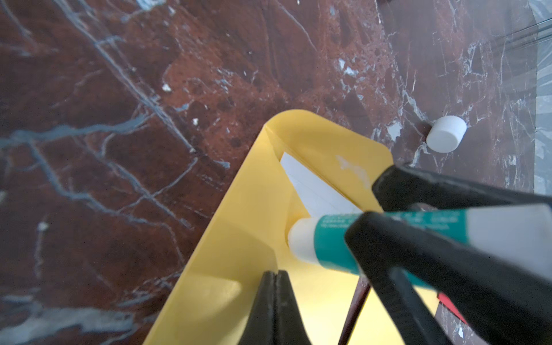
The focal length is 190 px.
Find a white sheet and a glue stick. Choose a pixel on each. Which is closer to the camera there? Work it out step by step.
White sheet: at (310, 185), depth: about 11.3 cm
Glue stick: at (331, 239), depth: about 7.9 cm
Comparison: 7.9 < 11.3
Closer to the camera: glue stick
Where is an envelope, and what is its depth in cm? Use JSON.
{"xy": [239, 215], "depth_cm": 9.0}
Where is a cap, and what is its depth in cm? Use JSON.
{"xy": [446, 136], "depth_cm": 16.8}
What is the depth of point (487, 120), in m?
0.275
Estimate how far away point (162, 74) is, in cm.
7.6
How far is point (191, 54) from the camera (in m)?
0.082
